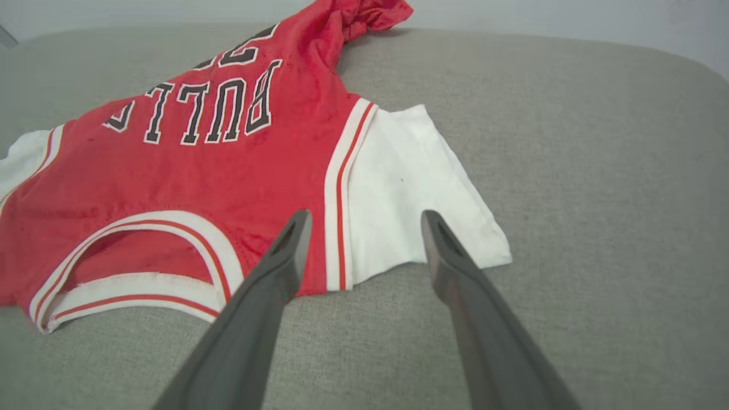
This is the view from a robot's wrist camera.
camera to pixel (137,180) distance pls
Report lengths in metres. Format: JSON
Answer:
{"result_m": 0.213}
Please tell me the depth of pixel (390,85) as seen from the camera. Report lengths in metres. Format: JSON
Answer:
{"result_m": 0.270}
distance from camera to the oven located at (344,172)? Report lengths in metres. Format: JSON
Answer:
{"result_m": null}
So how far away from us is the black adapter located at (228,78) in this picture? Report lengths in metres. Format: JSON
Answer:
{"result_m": null}
